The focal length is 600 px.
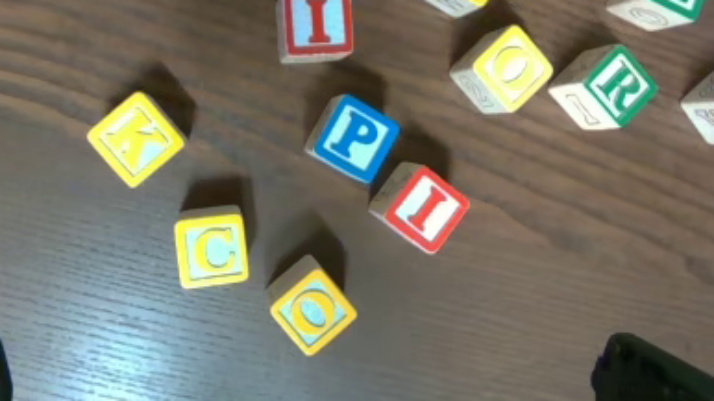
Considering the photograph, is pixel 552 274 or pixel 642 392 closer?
pixel 642 392

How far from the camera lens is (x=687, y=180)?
33.9 cm

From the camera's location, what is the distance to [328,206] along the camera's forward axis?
296 mm

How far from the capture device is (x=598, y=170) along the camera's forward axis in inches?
12.87

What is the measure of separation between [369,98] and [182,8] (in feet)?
0.326

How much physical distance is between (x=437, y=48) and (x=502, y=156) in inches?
2.52

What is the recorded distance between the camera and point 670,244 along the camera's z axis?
1.119 ft

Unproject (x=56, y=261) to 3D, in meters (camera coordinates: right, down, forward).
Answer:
(-0.140, 0.029, 0.270)

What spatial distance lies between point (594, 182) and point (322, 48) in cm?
16.5

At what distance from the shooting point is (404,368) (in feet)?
1.033

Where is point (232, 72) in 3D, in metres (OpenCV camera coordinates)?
(-0.060, -0.061, 0.278)

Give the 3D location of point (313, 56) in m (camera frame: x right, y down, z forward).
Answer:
(-0.019, -0.063, 0.259)

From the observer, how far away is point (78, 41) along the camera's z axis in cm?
26.1

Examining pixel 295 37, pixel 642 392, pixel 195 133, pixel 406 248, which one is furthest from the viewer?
pixel 406 248

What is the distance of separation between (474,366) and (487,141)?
0.382 feet

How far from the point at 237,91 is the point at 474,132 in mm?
120

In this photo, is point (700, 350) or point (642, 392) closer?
point (642, 392)

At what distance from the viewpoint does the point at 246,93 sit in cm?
28.1

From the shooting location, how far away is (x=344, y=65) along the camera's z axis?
0.952 ft

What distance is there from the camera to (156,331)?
284 mm

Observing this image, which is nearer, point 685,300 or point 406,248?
point 406,248

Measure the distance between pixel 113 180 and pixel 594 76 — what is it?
0.753 feet

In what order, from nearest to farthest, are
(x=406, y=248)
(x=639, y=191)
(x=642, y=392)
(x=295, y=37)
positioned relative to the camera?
1. (x=642, y=392)
2. (x=295, y=37)
3. (x=406, y=248)
4. (x=639, y=191)
